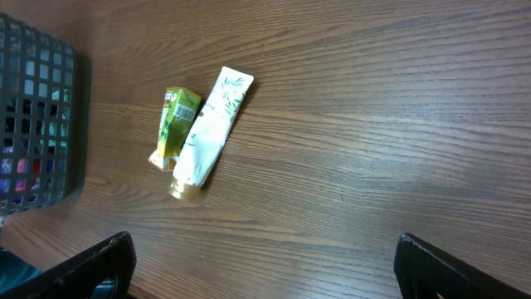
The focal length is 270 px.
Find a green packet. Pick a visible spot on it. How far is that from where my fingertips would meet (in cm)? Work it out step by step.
Where the fingertips would meet: at (262, 247), depth ≈ 9.5 cm
Green packet: at (181, 100), depth ≈ 41.8 cm
Ahead = object depth - fingertip depth = 41.8 - 9.5 = 32.3 cm
Right of the fingertips ≈ -12.7 cm
Down from the fingertips ≈ -11.0 cm
Straight-line distance = √(ahead² + right² + down²) = √(32.3² + (-12.7)² + (-11.0)²) = 36.4 cm
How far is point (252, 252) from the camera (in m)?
0.399
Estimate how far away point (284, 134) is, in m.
0.387
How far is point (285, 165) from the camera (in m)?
0.384
